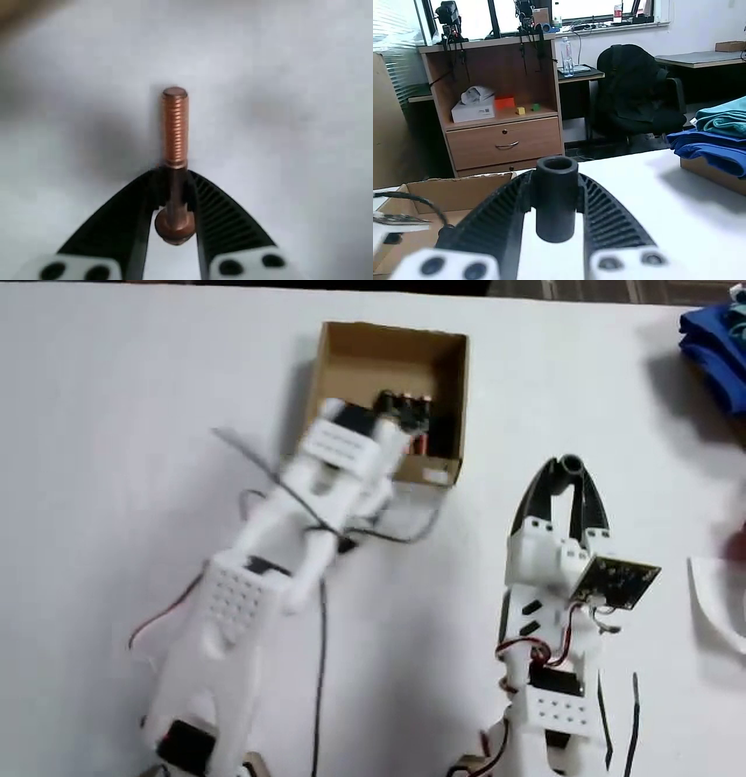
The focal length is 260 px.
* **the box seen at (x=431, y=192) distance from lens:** 13.3 in.
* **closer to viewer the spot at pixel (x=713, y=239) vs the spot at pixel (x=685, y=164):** The spot at pixel (x=713, y=239).
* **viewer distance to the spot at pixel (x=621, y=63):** 56.4 in.
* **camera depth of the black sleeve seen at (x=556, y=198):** 4.8 in.
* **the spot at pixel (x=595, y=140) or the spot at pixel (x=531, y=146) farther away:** The spot at pixel (x=595, y=140).
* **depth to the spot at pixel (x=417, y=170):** 44.5 in.
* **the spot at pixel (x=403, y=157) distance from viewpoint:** 40.8 in.
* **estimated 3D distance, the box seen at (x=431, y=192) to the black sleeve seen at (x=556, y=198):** 10.7 in.
